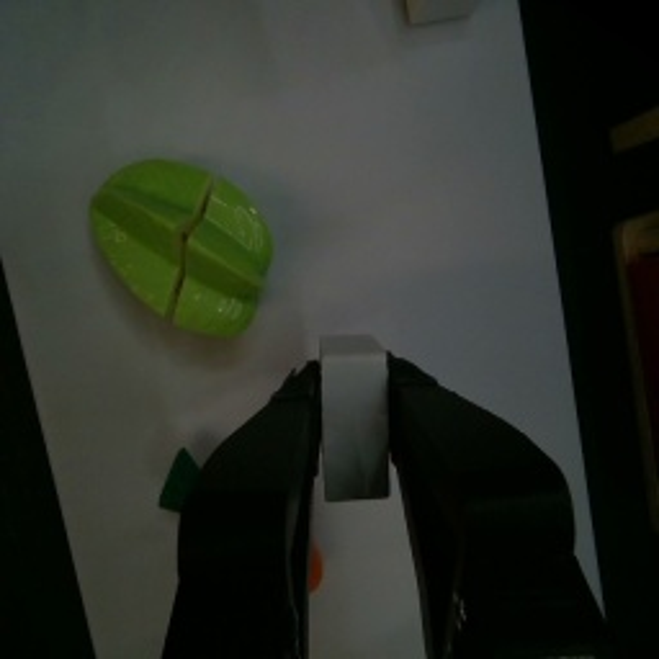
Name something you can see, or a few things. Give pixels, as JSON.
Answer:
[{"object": "green vegetable", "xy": [184, 245]}]

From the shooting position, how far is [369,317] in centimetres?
27.0

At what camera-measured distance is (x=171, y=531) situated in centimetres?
25.1

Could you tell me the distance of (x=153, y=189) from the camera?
0.222 meters

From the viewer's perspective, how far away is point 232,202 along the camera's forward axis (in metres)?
0.226

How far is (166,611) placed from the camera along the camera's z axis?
25.1cm

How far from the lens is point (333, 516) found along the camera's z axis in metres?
0.268
